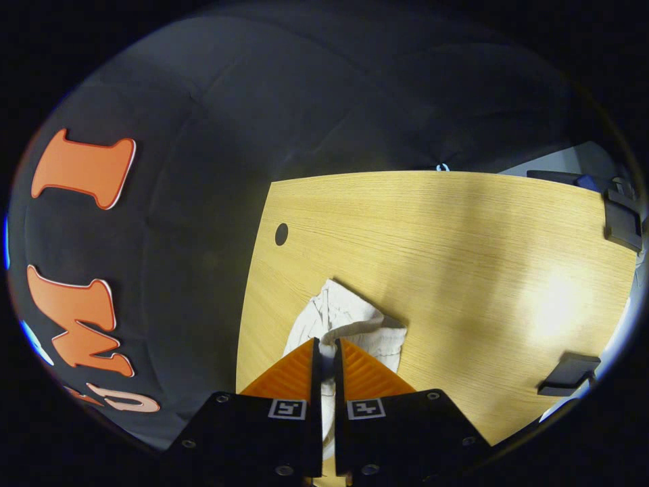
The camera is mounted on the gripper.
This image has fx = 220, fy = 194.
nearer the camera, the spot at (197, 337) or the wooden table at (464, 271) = The wooden table at (464, 271)
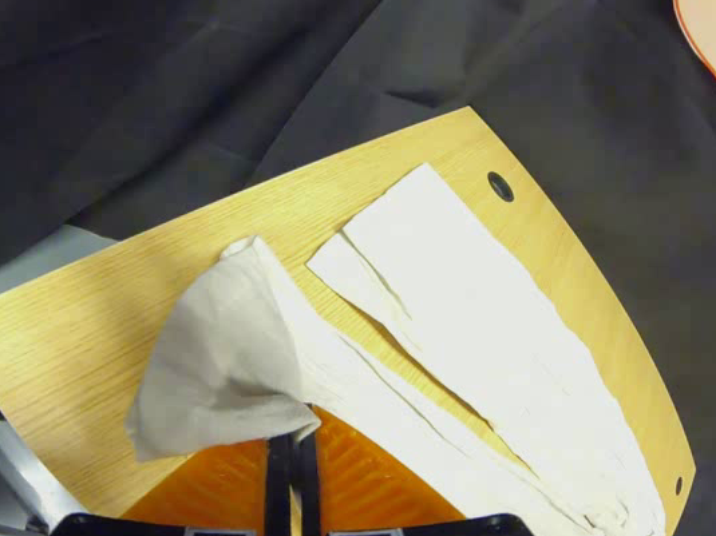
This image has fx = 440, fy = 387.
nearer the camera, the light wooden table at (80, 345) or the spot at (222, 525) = The spot at (222, 525)
